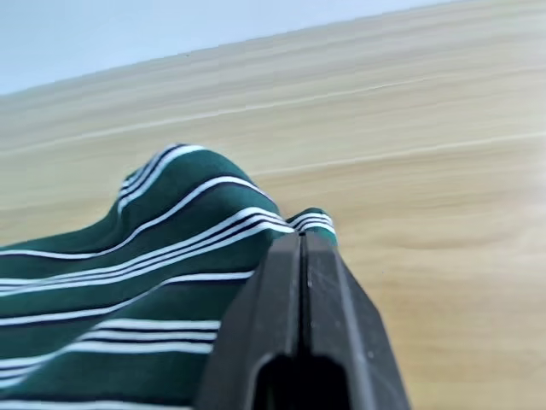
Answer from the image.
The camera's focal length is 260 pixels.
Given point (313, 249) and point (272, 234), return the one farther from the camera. point (272, 234)
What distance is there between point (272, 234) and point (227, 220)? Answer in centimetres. 2.1
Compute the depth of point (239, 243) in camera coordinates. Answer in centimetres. 10.3
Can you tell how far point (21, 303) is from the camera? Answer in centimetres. 11.2
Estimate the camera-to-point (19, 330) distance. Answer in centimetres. 10.5
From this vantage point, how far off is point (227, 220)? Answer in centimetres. 10.7
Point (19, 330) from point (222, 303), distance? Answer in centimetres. 8.9
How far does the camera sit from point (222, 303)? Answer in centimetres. 9.3
